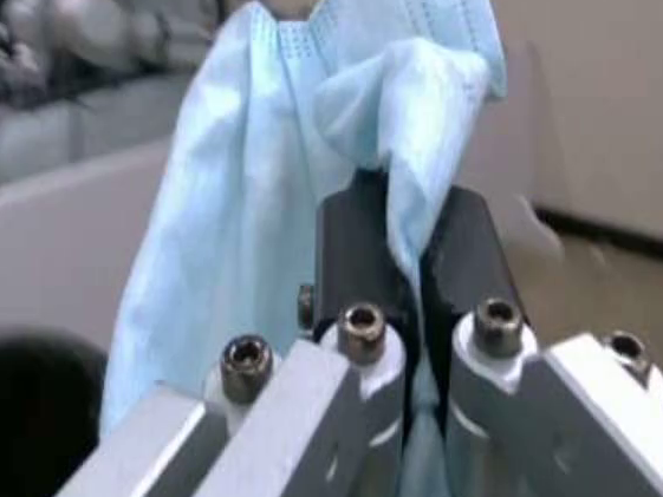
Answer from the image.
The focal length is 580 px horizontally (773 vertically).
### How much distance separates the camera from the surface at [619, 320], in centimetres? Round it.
123 centimetres

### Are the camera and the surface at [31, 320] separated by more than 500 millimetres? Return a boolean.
true

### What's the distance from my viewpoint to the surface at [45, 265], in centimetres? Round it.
76 centimetres

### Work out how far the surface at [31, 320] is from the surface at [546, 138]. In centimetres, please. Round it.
130 centimetres

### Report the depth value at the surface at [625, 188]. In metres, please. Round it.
1.44 metres

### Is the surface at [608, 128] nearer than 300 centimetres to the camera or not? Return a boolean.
true

